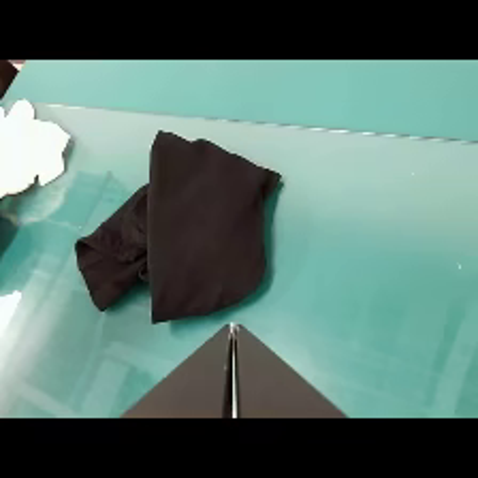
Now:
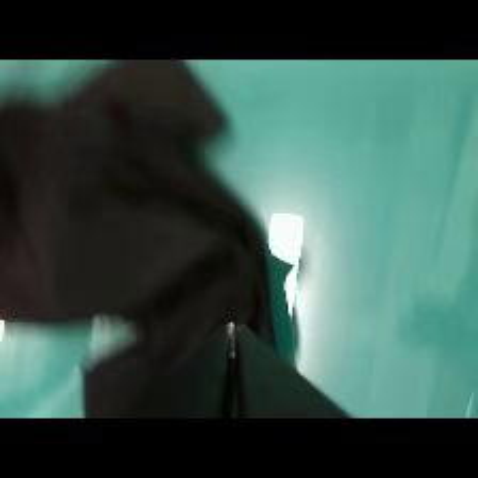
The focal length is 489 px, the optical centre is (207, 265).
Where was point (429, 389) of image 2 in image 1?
out of view
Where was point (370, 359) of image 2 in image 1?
out of view
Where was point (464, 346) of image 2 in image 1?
out of view
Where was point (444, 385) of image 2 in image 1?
out of view
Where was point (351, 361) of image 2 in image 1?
out of view
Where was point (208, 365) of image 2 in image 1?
on the gripper
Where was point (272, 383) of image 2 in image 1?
on the gripper
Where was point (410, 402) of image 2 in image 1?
out of view
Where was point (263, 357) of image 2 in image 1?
on the gripper
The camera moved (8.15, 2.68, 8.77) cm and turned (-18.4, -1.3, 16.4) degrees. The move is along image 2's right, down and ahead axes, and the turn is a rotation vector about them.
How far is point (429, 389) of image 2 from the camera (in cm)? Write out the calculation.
Match in image 1: out of view, so can't triangulate
Depth by eye ≈ 33.5 cm
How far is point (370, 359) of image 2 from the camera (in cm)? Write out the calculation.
Match in image 1: out of view, so can't triangulate
Depth by eye ≈ 35.6 cm
